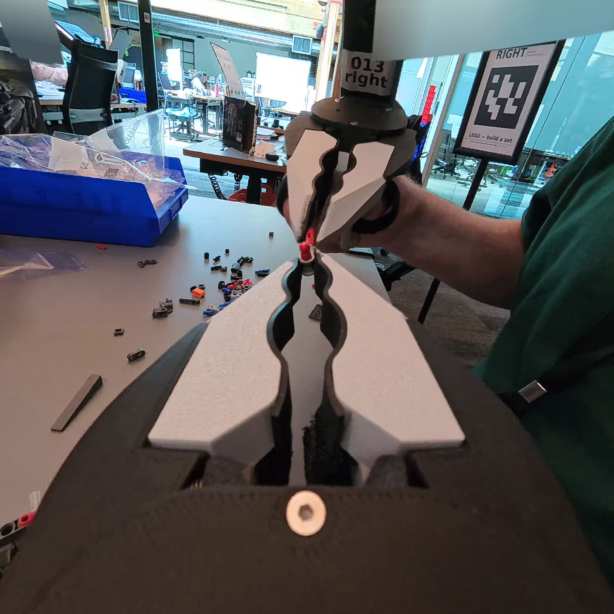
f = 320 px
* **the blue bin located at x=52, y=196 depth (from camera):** 0.433m
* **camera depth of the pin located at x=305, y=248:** 0.138m
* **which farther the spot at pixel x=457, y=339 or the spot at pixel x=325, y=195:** The spot at pixel x=457, y=339
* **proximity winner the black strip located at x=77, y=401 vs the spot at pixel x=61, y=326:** The black strip located at x=77, y=401
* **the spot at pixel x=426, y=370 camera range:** 0.079m
